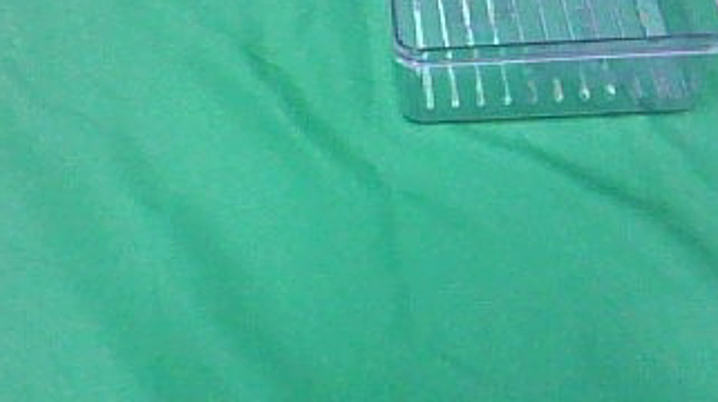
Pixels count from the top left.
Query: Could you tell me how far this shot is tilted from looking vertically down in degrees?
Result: 35 deg.
